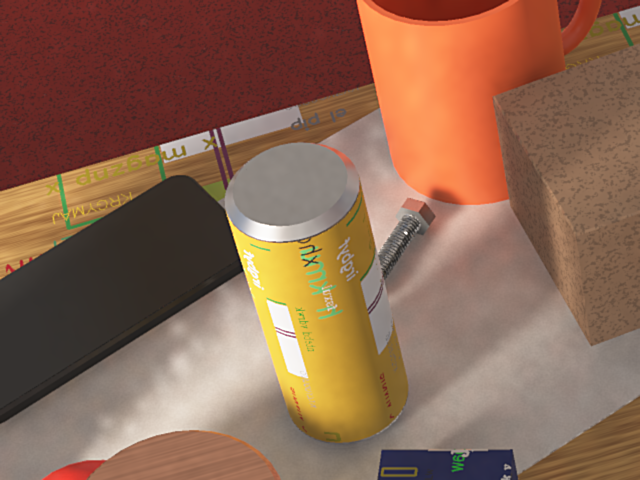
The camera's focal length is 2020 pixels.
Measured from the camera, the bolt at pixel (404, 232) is ninety-two centimetres away.
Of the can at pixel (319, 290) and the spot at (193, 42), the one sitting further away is the spot at (193, 42).
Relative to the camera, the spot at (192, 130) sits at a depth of two hundred nine centimetres.
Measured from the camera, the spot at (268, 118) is one hundred one centimetres away.
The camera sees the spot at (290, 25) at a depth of two hundred eighteen centimetres.
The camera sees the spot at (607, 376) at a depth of eighty-six centimetres.
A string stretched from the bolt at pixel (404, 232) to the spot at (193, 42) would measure one hundred thirty centimetres.
